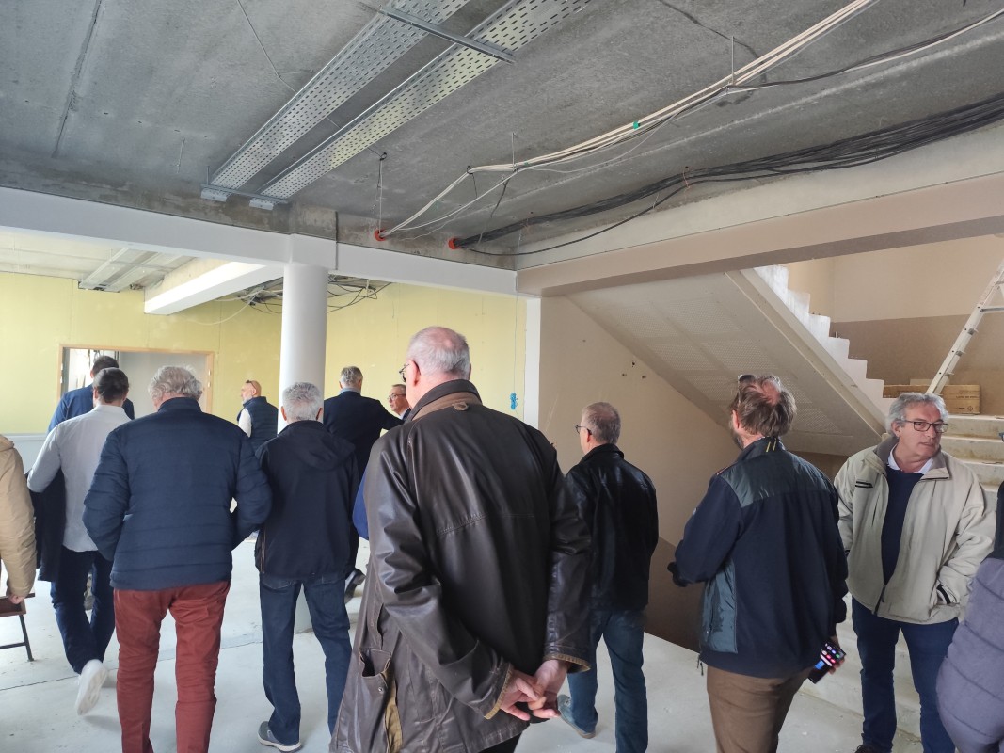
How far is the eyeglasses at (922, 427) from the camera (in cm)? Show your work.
Endpoints: (902, 422), (948, 424)
Real size ≈ 18.9 cm
Size in the image = √((948 - 902)² + (424 - 422)²) = 46 px
Focal length ≈ 670 px
Distance = focal length × real size / size in the image = 670 × 18.9 / 46 = 275.3 cm
